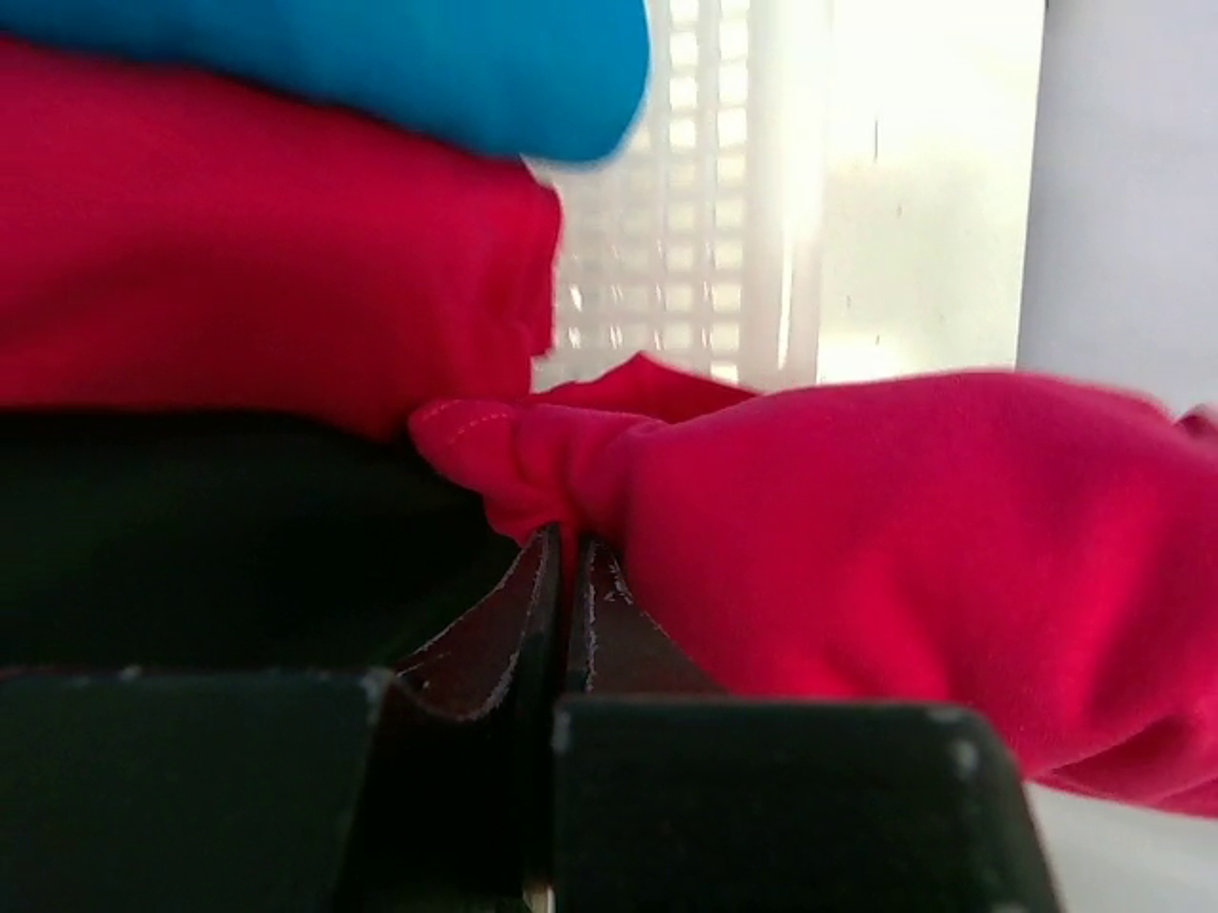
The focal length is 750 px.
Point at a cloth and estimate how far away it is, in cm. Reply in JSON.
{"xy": [225, 246], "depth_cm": 13.4}
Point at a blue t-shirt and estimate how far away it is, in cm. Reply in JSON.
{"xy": [501, 77], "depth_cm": 15.7}
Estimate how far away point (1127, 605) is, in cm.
11.9
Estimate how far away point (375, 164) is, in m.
0.153
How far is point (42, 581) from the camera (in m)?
0.140
